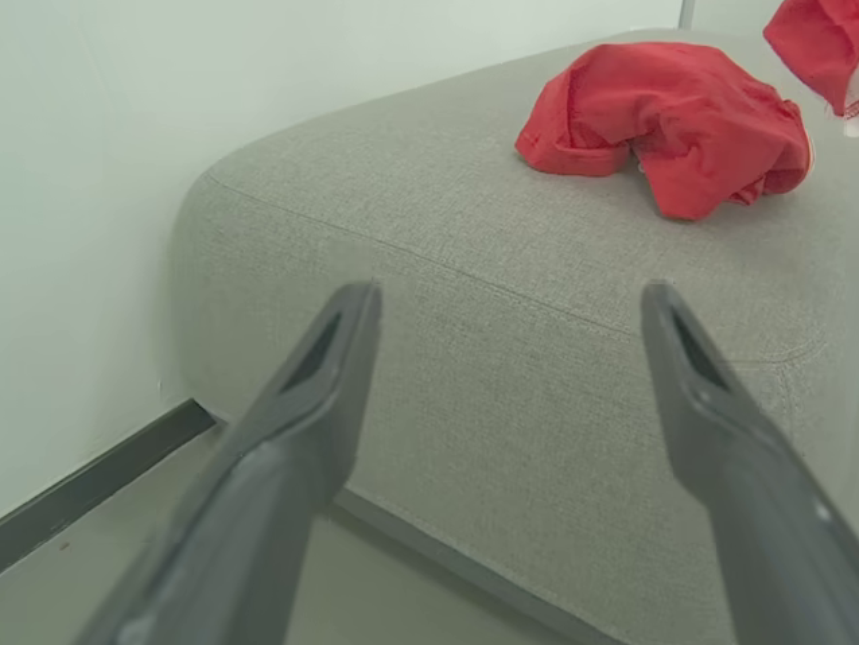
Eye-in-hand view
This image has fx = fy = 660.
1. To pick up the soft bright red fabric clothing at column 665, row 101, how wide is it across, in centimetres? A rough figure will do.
11 centimetres.
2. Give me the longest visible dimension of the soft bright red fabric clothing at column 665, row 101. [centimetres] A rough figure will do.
21 centimetres.
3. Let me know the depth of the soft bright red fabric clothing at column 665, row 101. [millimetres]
454 millimetres.
